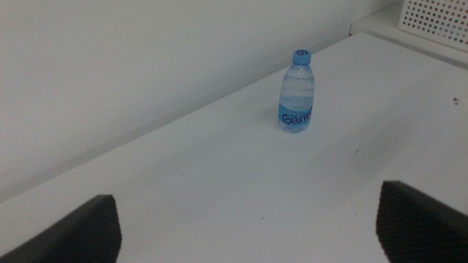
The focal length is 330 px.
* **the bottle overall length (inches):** 6
